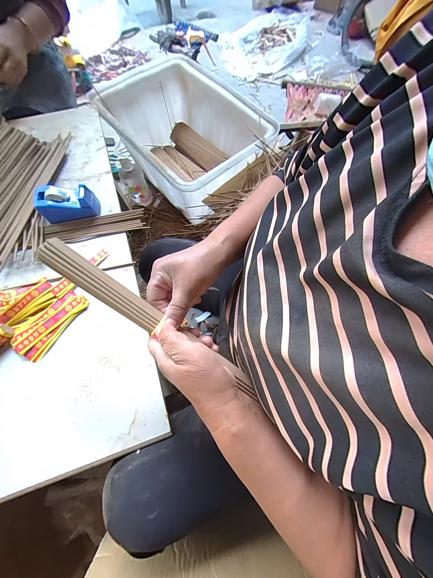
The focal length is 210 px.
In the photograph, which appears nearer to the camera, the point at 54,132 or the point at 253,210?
the point at 253,210

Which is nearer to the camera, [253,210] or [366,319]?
[366,319]

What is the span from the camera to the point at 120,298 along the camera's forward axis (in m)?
0.226

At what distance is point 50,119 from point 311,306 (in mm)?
768

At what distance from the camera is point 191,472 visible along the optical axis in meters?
0.291

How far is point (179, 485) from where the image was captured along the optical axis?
280mm

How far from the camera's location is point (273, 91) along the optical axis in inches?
48.32

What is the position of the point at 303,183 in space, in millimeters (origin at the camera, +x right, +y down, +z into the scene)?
(84, -101, 203)

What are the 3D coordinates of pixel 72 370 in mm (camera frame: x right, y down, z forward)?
(-235, 133, 347)

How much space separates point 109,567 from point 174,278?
0.445 m

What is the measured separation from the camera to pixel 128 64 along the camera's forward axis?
129.8cm

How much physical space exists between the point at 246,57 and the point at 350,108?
1626mm

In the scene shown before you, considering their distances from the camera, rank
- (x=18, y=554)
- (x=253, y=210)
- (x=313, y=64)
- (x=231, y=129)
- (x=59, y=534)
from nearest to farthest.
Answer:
(x=253, y=210) < (x=18, y=554) < (x=59, y=534) < (x=231, y=129) < (x=313, y=64)

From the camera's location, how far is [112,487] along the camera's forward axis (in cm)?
28.5

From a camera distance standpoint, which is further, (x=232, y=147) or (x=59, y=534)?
(x=232, y=147)

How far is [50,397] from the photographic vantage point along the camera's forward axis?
1.097ft

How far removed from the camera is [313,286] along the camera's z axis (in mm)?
175

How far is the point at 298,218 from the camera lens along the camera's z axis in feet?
0.608

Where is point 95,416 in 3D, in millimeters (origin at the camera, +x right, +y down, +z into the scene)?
(-186, 196, 327)

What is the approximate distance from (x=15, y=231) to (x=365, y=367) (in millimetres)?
589

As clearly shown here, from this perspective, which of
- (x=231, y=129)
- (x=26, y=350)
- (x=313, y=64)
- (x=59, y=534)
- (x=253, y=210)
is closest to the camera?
(x=253, y=210)

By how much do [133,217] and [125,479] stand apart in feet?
1.417

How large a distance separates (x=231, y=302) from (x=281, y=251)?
122 mm
